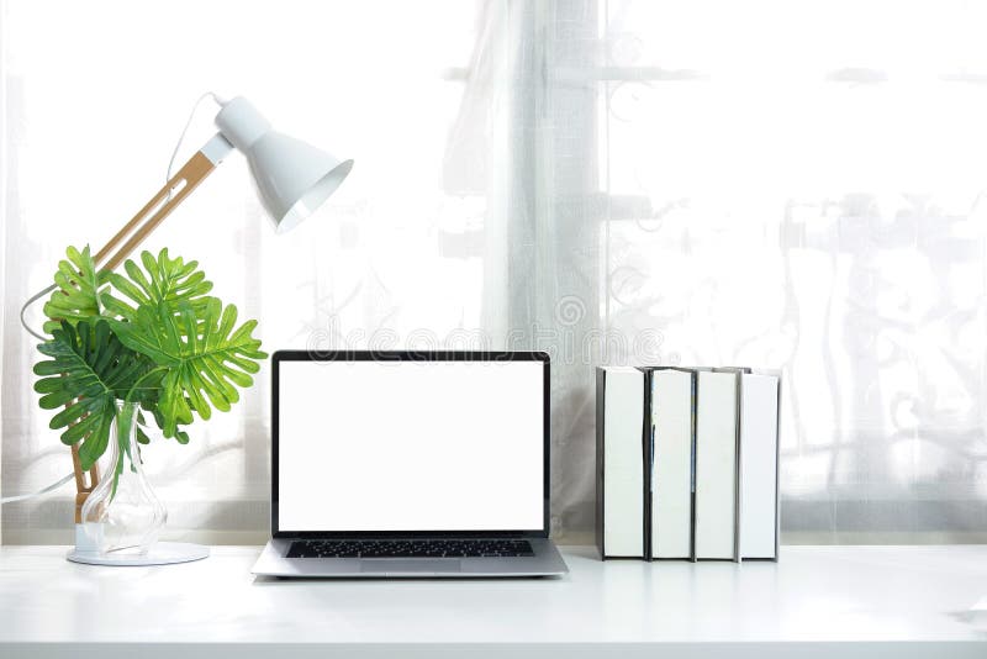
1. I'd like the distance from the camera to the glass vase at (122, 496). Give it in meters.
1.456 meters.
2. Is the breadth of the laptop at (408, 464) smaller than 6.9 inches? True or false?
False.
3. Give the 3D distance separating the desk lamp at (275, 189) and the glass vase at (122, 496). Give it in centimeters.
37.9 centimeters.
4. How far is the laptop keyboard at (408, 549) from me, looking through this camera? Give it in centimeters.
144.0 centimeters.
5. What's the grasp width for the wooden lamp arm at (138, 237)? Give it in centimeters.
2.6 centimeters.
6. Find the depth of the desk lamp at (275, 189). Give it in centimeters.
140.3 centimeters.
